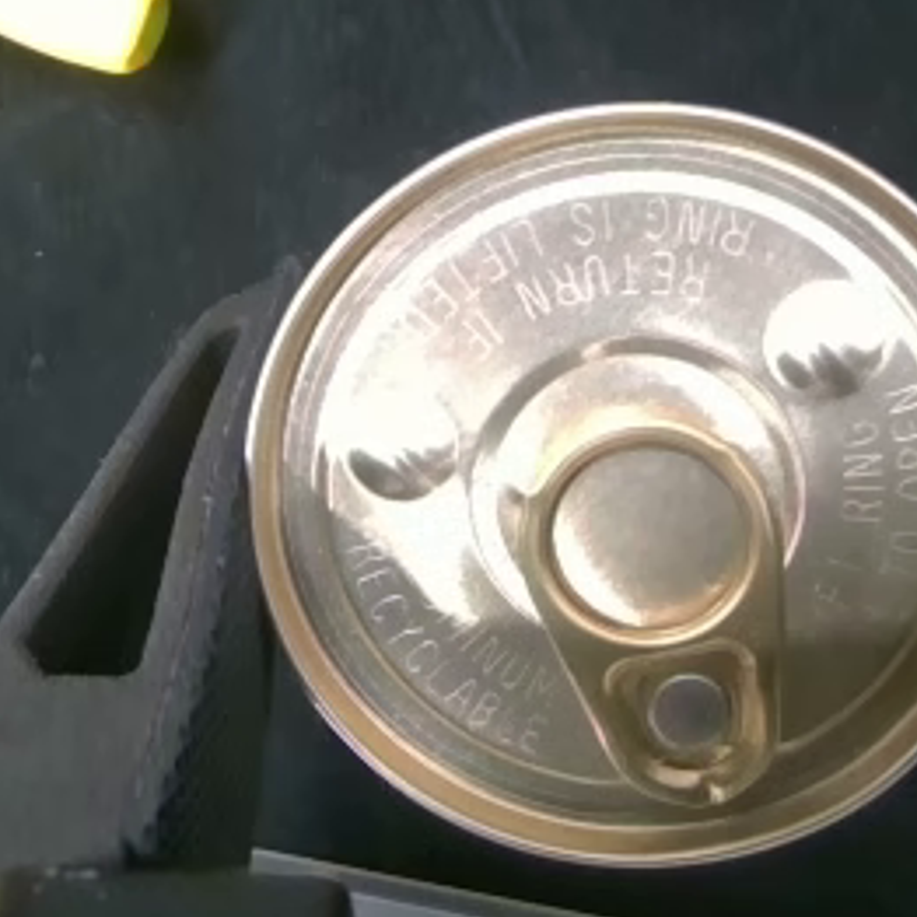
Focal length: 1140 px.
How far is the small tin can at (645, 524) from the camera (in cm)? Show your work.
True span ≈ 6.6 cm
Edges: (645, 106), (645, 862)
Span in pixels = 862 - 106 = 756 px
Distance = focal length · true span / span in pixels = 1140 · 6.6 / 756 = 10.0 cm
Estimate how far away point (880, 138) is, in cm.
11.8
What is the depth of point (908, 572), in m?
0.098
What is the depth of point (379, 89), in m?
0.119
